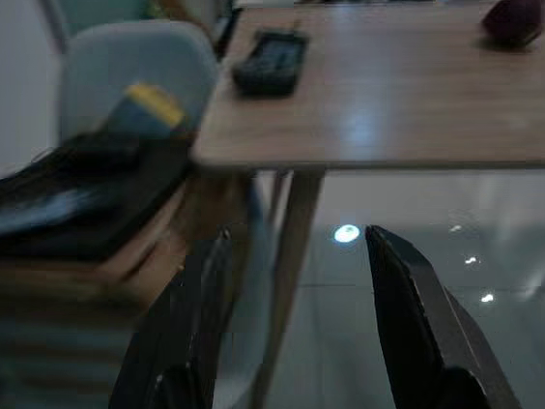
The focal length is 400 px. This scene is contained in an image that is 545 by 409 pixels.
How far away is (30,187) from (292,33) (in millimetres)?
400

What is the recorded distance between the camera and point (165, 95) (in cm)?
57.0

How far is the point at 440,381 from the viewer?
0.069m

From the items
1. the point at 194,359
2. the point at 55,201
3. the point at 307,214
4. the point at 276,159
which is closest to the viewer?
the point at 194,359

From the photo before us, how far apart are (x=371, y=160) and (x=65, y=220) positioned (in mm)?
310

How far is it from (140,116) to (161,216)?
0.636 feet

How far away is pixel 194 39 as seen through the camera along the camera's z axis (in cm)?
54.0

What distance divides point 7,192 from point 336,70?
0.427m

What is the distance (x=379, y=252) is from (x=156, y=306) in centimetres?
5.6

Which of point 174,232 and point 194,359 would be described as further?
point 174,232

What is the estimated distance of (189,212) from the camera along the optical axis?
0.460 meters

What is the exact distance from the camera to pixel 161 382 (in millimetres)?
66

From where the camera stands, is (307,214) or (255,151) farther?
(307,214)

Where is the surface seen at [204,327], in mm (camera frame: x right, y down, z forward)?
(-14, 24, 78)

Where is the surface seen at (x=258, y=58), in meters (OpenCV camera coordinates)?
(-0.018, -0.184, 0.490)

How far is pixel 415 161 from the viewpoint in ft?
1.127

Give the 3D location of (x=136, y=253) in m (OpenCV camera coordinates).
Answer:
(-0.132, 0.048, 0.379)

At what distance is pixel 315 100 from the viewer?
44.1 cm

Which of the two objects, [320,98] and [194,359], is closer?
[194,359]

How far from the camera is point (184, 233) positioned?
1.445ft

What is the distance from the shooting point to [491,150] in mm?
352

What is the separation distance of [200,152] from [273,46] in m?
0.243

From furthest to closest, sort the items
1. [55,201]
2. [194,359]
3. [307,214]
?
[307,214] > [55,201] > [194,359]
